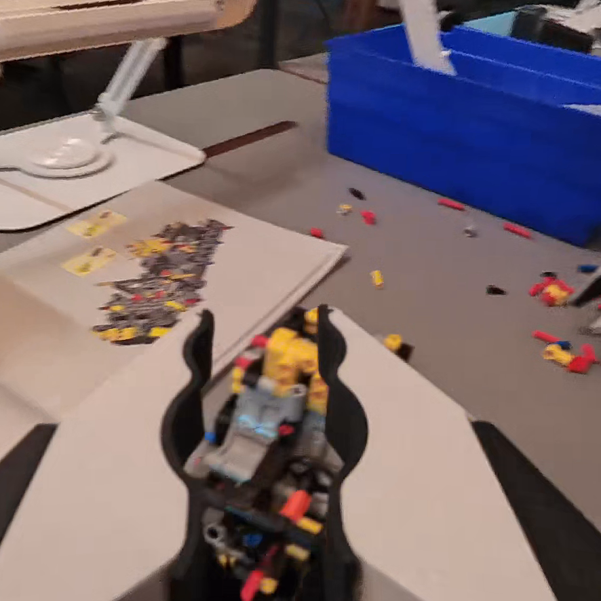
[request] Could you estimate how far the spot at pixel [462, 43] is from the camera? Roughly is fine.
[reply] approximately 67 cm
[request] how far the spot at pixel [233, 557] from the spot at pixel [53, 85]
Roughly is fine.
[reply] approximately 252 cm
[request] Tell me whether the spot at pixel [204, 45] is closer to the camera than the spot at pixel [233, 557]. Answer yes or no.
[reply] no
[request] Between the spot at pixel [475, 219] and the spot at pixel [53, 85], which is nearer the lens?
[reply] the spot at pixel [475, 219]
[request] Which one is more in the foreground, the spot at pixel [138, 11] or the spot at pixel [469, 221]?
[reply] the spot at pixel [138, 11]
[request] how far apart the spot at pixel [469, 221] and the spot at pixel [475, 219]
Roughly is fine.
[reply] approximately 1 cm
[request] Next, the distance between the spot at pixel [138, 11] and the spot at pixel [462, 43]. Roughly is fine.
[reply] approximately 41 cm
